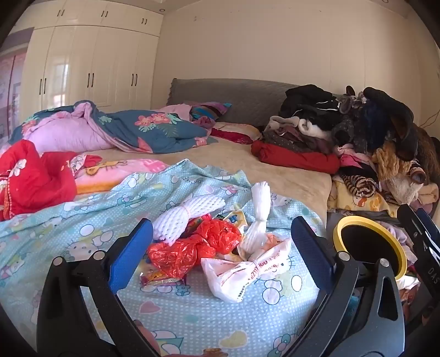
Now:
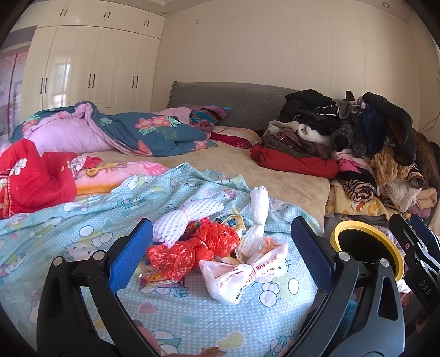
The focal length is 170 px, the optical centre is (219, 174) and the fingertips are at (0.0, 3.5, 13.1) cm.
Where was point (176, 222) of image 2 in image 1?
[177, 219]
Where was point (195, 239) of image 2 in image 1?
[197, 236]
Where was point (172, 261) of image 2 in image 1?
[173, 259]
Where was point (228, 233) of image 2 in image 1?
[230, 229]
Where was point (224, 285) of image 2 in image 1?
[226, 283]
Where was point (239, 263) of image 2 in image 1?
[241, 260]
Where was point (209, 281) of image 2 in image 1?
[211, 279]
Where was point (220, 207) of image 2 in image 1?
[221, 203]
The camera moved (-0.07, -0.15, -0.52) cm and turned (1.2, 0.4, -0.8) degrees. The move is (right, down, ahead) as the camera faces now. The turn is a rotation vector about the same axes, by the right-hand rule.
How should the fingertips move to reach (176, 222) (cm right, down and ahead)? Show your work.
Same point in image 1: (177, 219)
Lens distortion: small
With the camera's turn undone = (177, 219) rotated by (-1.2, -0.4, 0.8) degrees = (175, 222)
Disparity in x = 175 − 176 = -1 px, too small to triangulate
Depth by eye ≈ 26.2 cm
Right of the camera ≈ -6.9 cm
Down from the camera ≈ 7.8 cm
From the fingertips = (right, down, depth) − fingertips = (-6.9, 7.8, 26.2) − (0.0, 3.5, 13.1) = (-6.9, 4.3, 13.1) cm
Between the fingers? no
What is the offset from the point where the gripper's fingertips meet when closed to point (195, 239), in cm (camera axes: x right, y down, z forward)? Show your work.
Same point in image 1: (197, 236)
Lens distortion: small
With the camera's turn undone = (197, 236) rotated by (-1.2, -0.4, 0.8) degrees = (195, 240)
Disparity in y = 240 − 239 = 1 px, too small to triangulate
Depth by eye ≈ 26.2 cm
Right of the camera ≈ -3.9 cm
Down from the camera ≈ 10.6 cm
From the fingertips = (right, down, depth) − fingertips = (-3.9, 10.6, 26.2) − (0.0, 3.5, 13.1) = (-3.9, 7.1, 13.1) cm
Between the fingers? no
